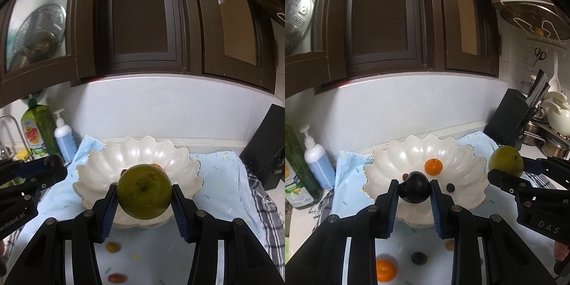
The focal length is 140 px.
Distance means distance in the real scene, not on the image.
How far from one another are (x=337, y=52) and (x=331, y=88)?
0.09m

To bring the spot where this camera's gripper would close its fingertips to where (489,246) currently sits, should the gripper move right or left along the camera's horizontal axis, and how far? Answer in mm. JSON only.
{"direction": "right", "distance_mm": 48}

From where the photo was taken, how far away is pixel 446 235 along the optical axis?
0.06 m

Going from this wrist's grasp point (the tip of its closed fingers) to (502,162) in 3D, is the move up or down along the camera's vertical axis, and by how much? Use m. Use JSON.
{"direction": "up", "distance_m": 0.020}

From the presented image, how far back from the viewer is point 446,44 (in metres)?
0.39

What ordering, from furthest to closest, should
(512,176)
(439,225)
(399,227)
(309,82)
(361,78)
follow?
(361,78)
(399,227)
(309,82)
(512,176)
(439,225)

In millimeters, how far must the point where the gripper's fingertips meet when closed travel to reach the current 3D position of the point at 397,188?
24

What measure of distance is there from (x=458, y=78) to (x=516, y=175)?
0.37 m

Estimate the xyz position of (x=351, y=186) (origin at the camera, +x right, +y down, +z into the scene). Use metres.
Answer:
(-0.200, 0.115, 0.302)

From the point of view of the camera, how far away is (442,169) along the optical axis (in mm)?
363

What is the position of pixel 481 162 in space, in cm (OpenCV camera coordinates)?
(13.5, 4.6, 31.1)

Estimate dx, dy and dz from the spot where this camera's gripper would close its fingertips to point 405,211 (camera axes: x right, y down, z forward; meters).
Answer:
(-0.029, 0.099, 0.118)

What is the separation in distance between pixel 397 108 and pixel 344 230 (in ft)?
1.11

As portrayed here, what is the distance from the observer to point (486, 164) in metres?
0.40

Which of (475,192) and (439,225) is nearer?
(439,225)

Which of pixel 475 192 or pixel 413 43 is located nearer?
pixel 475 192

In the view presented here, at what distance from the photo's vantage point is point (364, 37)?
321mm

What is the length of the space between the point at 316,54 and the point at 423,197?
11.90 inches

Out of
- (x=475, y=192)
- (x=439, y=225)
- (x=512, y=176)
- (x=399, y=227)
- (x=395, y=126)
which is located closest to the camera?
(x=439, y=225)

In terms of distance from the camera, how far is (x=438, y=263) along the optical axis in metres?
0.16

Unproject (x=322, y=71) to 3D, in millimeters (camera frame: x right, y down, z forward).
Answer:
(-203, -148, 177)

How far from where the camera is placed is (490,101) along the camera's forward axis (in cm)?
53.6

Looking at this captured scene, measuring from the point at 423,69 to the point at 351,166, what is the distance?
0.38 meters

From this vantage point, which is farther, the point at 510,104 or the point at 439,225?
the point at 510,104

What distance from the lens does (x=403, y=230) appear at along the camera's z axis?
218mm

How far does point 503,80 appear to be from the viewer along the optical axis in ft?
1.88

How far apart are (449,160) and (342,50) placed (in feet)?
1.33
